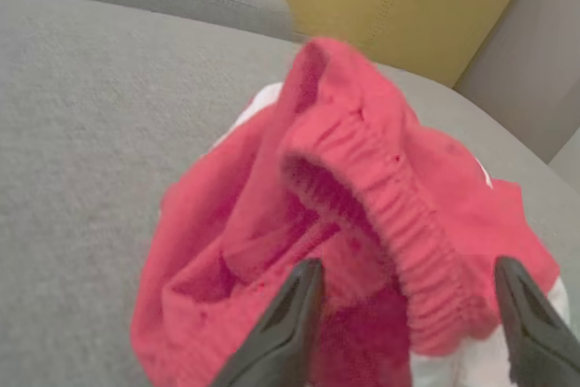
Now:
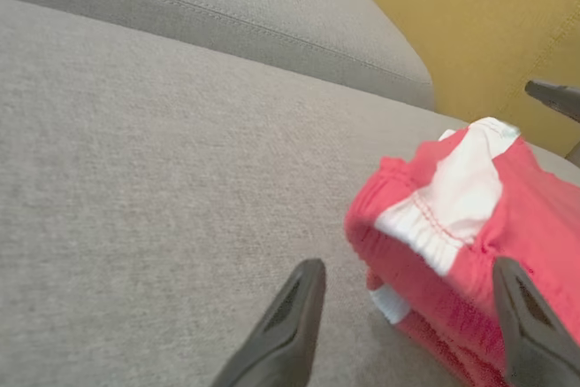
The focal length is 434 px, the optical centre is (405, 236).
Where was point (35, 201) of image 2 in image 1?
out of view
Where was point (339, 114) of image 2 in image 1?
[95, 28]
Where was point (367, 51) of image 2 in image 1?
out of view
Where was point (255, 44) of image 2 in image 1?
out of view
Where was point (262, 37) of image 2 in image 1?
out of view
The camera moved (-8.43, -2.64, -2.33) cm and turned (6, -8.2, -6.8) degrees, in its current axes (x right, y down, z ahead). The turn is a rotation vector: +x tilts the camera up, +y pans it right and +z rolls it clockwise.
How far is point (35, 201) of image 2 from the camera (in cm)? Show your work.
In image 1: out of view, so can't triangulate
Depth by eye ≈ 12.7 cm
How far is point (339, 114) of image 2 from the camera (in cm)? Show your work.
In image 1: (95, 28)
Lens distortion: too large to triangulate
Depth by eye ≈ 30.5 cm
